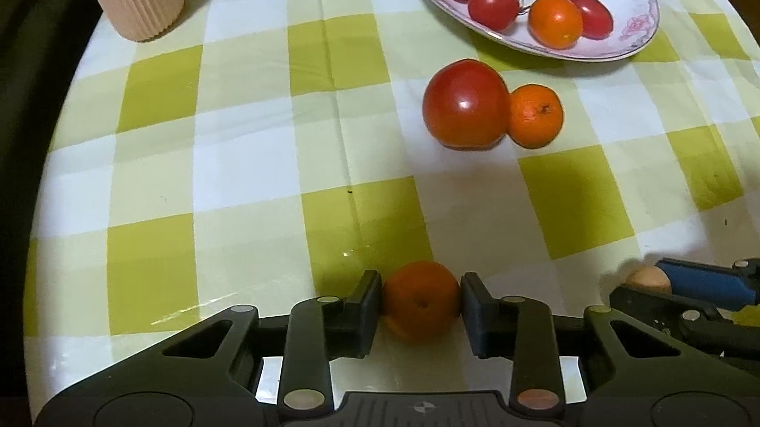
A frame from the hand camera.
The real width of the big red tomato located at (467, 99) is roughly 4.1 cm.
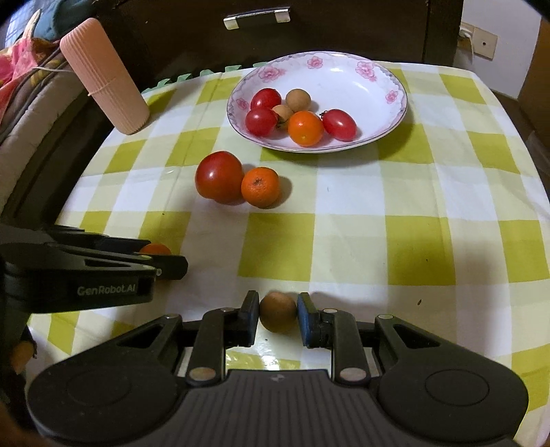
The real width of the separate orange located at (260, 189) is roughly 3.1 cm.
